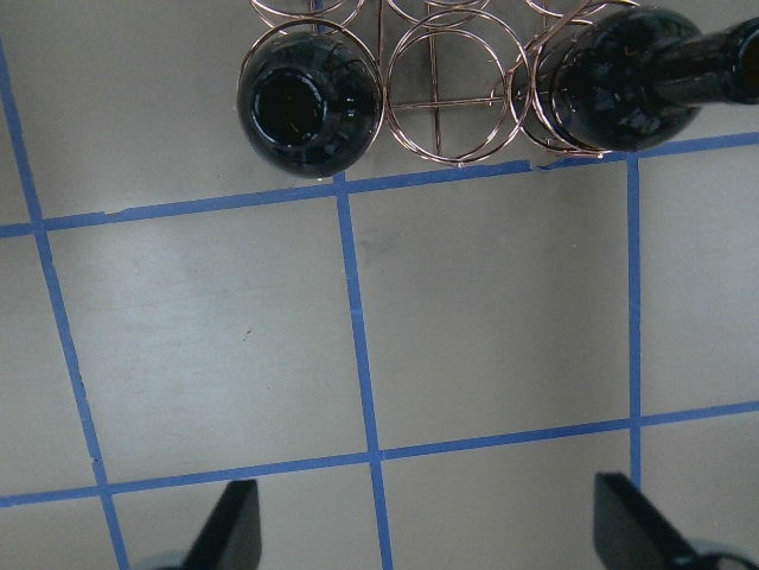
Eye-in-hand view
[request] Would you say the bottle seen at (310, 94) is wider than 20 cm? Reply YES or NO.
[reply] NO
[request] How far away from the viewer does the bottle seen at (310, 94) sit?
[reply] Roughly 18.2 cm from the viewpoint.
